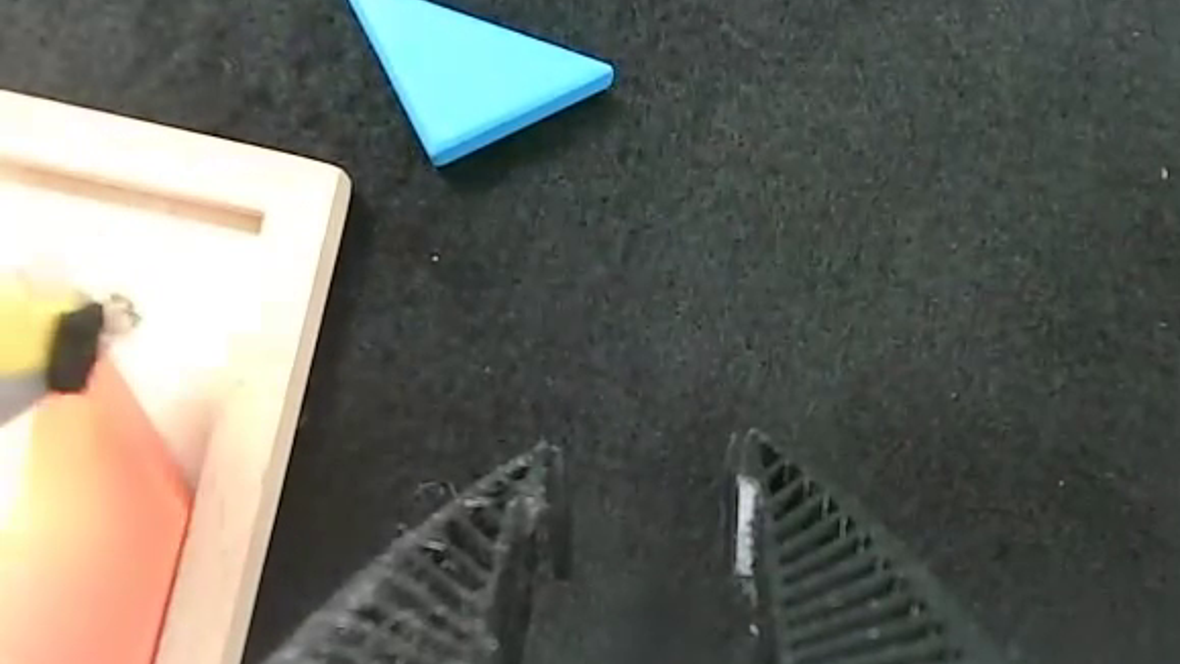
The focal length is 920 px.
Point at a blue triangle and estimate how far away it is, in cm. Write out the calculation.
Pixel: (477, 72)
Opposite edges: (430, 162), (480, 18)
Size in the image = √((480 - 430)² + (162 - 18)²) = 152 px
Physical size ≈ 2.6 cm
Distance = focal length · physical size / size in the image = 920 · 2.6 / 152 = 15.7 cm
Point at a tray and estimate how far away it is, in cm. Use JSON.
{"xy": [276, 347], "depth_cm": 15.1}
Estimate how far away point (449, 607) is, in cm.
9.9
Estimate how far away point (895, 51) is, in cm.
17.0
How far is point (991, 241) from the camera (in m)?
0.168
